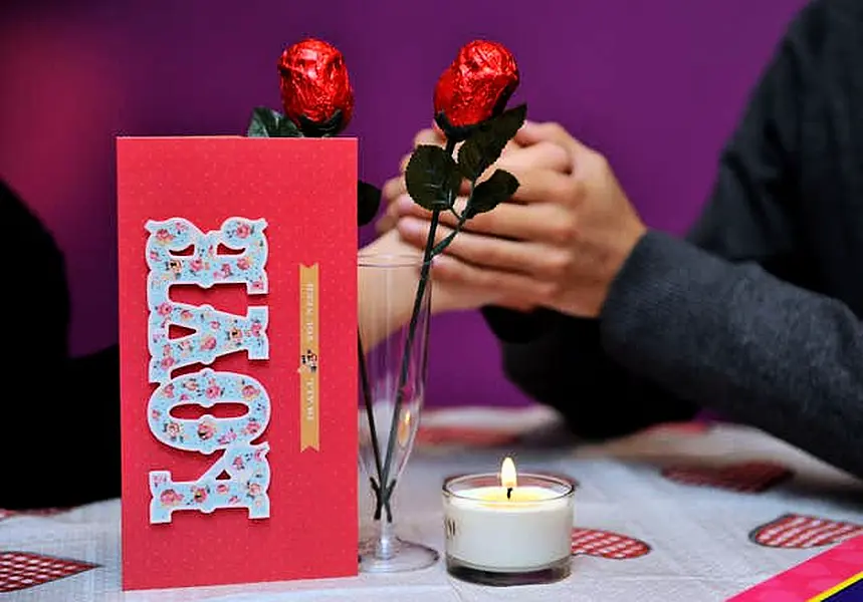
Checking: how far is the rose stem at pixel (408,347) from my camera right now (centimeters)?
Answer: ~104.8 centimeters
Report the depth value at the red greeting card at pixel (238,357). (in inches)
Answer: ~39.6 inches
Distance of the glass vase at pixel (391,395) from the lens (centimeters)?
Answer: ~105.1 centimeters
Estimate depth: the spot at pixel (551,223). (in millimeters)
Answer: ~1255 millimeters
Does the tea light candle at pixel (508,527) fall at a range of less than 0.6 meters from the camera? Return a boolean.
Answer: false
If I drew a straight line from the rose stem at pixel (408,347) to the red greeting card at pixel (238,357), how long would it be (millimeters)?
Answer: ~97 millimeters
